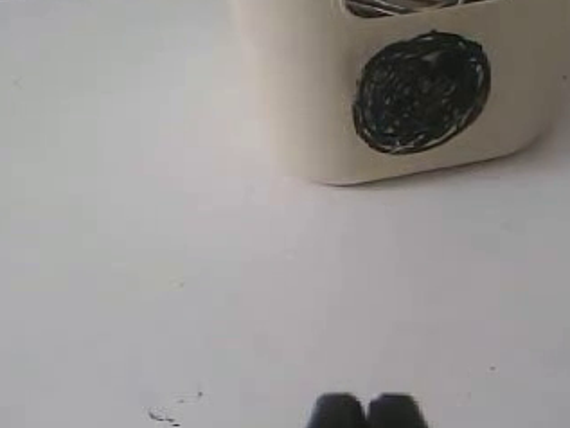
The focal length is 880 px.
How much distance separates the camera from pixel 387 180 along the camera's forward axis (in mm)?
445

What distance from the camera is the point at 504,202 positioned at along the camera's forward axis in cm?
41.9

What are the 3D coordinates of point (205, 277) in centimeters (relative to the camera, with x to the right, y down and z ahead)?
(-3.5, 2.8, 39.6)

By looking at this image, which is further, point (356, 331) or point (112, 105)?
point (112, 105)

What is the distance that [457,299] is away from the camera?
1.198 feet

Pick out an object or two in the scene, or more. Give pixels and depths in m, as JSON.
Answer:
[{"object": "circle bin", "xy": [401, 4], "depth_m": 0.387}]

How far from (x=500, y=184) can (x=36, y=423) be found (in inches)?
9.35

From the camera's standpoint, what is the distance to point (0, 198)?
18.43 inches

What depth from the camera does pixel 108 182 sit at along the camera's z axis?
47.1 cm

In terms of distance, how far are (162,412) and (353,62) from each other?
0.169 meters

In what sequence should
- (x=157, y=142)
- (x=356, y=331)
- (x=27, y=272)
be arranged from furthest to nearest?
1. (x=157, y=142)
2. (x=27, y=272)
3. (x=356, y=331)

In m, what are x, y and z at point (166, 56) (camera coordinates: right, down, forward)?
(-0.078, -0.104, 0.597)

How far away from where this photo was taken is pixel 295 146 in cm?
43.6

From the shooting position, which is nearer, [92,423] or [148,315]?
[92,423]

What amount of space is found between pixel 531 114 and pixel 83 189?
0.760 ft

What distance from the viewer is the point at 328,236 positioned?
41.2 centimetres

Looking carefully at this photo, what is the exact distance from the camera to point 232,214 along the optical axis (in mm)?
434

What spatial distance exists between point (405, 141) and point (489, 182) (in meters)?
0.049
